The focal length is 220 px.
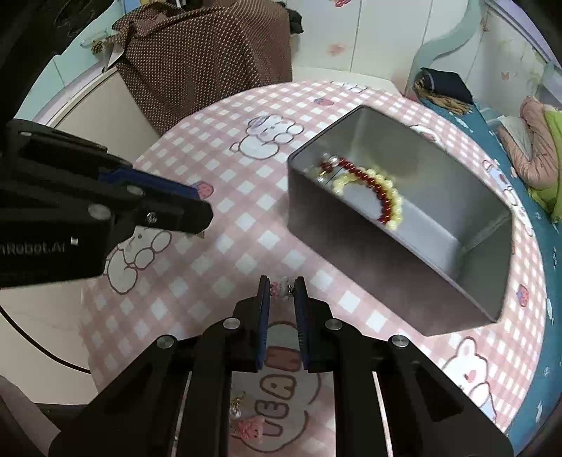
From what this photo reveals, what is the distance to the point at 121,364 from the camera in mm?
109

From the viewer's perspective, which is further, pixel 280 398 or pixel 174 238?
pixel 174 238

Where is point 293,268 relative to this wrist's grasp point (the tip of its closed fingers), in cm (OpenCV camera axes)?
(0.8, -1.0, 1.9)

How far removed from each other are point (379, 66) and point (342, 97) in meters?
1.149

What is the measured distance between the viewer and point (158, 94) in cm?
58.0

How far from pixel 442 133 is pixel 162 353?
0.370 m

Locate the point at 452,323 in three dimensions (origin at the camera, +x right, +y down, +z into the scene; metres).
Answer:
(0.098, 0.054, 0.085)

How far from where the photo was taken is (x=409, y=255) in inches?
3.22

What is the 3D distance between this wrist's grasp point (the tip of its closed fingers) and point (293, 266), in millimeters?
23

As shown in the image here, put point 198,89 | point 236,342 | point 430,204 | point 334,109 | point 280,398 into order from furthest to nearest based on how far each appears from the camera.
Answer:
point 198,89 → point 334,109 → point 430,204 → point 280,398 → point 236,342

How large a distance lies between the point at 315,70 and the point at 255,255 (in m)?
1.289

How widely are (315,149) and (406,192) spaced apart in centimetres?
10.1

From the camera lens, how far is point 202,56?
17.17 inches

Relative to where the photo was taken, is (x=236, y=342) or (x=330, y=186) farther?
(x=330, y=186)

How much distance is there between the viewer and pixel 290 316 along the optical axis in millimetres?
132

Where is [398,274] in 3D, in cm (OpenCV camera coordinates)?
(6.0, 2.3, 9.7)

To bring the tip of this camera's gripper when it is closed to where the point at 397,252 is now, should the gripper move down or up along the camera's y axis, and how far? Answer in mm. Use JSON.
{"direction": "up", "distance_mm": 26}

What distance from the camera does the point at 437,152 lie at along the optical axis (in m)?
0.117

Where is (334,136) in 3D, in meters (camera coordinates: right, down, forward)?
(0.035, -0.060, 0.129)

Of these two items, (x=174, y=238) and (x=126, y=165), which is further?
(x=174, y=238)

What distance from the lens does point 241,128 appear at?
22.6 centimetres

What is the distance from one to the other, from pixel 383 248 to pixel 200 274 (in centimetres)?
12.2

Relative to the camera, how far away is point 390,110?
9.68 inches

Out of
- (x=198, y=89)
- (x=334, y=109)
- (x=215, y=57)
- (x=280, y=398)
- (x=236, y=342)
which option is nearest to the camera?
(x=236, y=342)

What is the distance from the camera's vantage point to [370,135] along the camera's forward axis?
152 millimetres

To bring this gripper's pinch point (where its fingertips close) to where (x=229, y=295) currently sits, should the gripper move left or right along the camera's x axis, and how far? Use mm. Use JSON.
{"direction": "left", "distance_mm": 36}

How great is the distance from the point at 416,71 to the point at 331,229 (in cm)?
142.7
